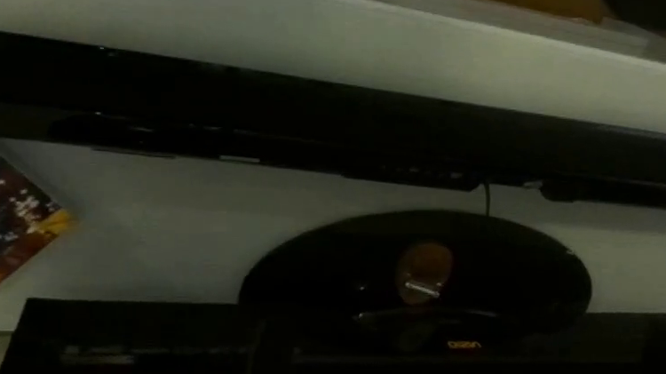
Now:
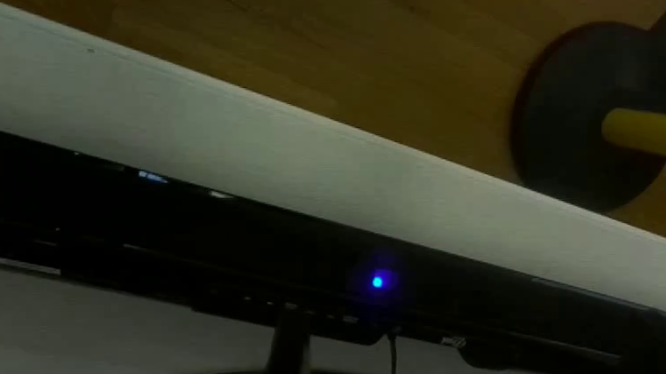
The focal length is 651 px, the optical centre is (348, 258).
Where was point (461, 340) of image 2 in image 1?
[539, 183]
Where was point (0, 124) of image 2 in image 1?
[195, 54]
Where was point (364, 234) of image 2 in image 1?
[462, 107]
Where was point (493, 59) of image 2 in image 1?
out of view
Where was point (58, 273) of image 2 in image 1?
[256, 161]
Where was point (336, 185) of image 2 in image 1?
[437, 67]
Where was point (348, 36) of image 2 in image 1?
out of view
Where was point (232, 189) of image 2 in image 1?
[358, 81]
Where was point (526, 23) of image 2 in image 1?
out of view
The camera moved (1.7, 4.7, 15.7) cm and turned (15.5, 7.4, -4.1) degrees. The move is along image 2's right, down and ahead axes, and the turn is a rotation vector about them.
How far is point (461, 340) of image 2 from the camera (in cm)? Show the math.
Match in image 1: (539, 183)
Lens distortion: small
Corrected for the turn = (539, 183) rotated by (-15.5, -7.4, 4.1) degrees = (450, 371)
Shift in y = 371 − 340 = 31 px
Pixels from centre = 371 − 258 = 113 px
Depth = (focal length × move down − pixels from centre × move ahead) ÷ shift = (651 × 4.7 − 113 × 15.7) ÷ 31 = (3059.7 − 1774.1) ÷ 31 = 1285.6 ÷ 31 = 41.5 cm
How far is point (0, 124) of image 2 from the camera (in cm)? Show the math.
Match in image 1: (195, 54)
Lens distortion: small
Corrected for the turn = (195, 54) rotated by (-15.5, -7.4, 4.1) degrees = (121, 219)
Shift in x = 121 − 0 = 121 px
Pixels from centre = 121 − 348 = -227 px
Depth = (focal length × move right − pixels from centre × move ahead) ÷ shift = (651 × 1.7 − (-227) × 15.7) ÷ 121 = (1106.7 − (-3563.9)) ÷ 121 = 4670.6 ÷ 121 = 38.6 cm
